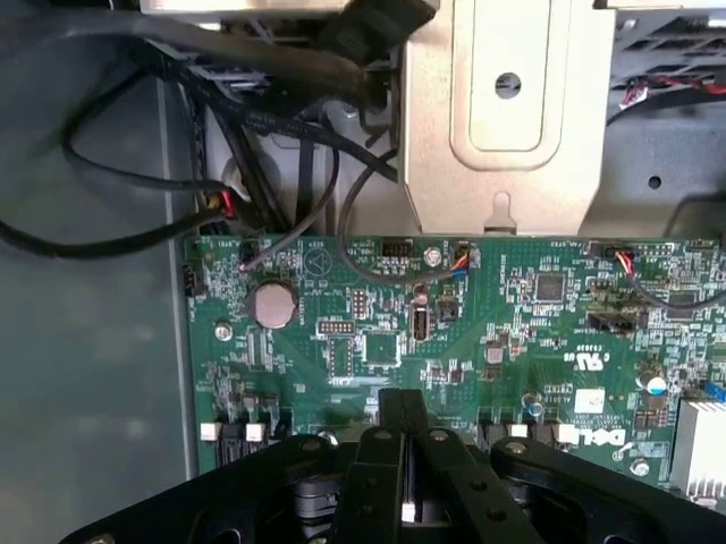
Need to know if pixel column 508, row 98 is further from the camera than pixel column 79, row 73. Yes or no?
No
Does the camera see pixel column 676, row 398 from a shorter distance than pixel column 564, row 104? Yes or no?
No
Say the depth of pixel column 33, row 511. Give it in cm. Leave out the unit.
11.3
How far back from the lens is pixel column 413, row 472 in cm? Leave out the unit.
11.1
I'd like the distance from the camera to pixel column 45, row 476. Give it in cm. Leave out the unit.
11.8
